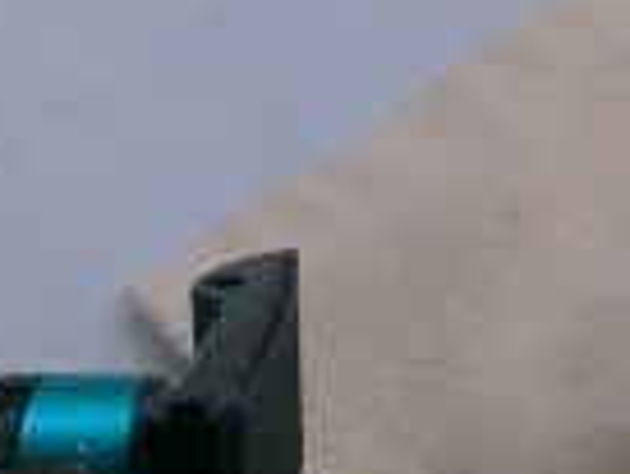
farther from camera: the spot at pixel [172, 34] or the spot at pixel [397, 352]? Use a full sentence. Out of the spot at pixel [172, 34] and the spot at pixel [397, 352], the one further from the camera is the spot at pixel [172, 34].
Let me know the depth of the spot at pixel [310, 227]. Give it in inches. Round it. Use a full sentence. From the lens, the spot at pixel [310, 227] is about 6 in away.
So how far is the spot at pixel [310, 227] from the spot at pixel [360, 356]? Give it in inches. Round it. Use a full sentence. A string stretched from the spot at pixel [310, 227] to the spot at pixel [360, 356] would measure 1 in.
